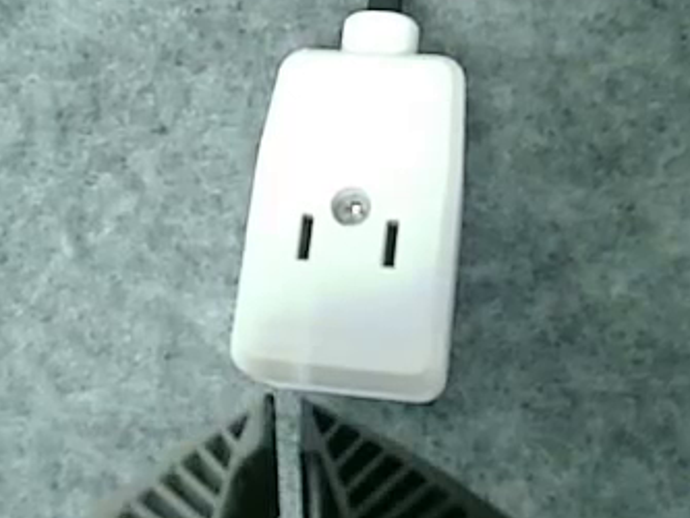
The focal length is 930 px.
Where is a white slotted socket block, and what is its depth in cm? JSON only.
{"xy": [347, 253], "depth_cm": 12.9}
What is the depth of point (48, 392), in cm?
15.6
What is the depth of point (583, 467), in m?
0.144
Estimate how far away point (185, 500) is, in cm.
10.3
